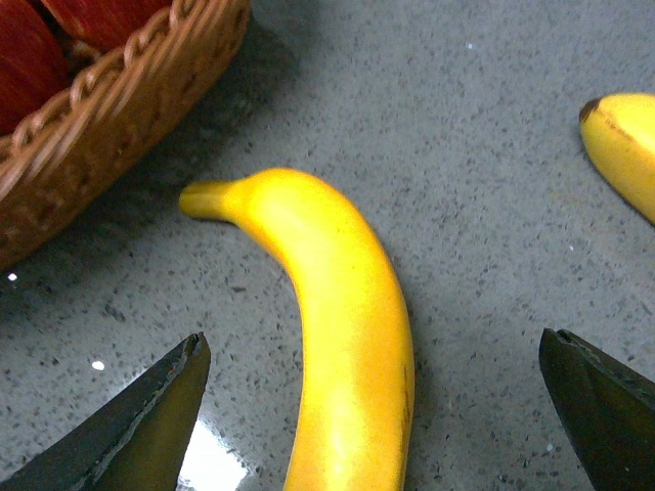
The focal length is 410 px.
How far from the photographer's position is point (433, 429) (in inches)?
5.77

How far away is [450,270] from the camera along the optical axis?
0.173 metres

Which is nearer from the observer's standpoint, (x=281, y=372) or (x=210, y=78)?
(x=281, y=372)

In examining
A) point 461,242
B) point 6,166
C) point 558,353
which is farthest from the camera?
point 461,242

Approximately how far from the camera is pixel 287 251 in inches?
5.78

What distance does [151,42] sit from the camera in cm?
14.5

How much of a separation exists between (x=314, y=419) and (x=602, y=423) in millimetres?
73

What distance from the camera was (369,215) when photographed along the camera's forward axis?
0.616 feet

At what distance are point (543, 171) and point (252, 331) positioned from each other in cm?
15.4

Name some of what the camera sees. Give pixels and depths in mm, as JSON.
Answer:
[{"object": "banana", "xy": [343, 339], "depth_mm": 126}]

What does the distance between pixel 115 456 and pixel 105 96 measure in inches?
4.73

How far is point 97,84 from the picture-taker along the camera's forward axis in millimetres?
137

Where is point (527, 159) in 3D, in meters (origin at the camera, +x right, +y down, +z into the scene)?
(0.097, -0.044, 0.197)

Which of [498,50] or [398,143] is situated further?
[498,50]

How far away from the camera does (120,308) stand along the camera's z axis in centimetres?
17.4

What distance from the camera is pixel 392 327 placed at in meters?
0.130

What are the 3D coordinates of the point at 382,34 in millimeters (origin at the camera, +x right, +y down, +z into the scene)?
(33, -130, 244)

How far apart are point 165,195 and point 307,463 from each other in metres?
0.141
